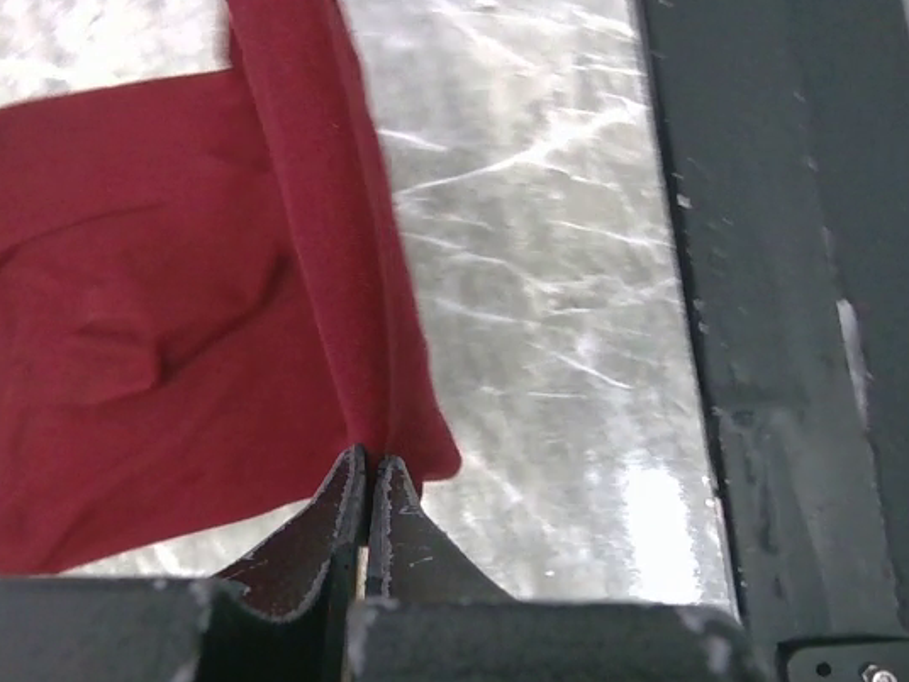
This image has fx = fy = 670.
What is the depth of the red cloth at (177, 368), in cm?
37.9
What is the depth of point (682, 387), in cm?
31.8
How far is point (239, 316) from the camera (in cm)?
35.1
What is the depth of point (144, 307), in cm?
36.0
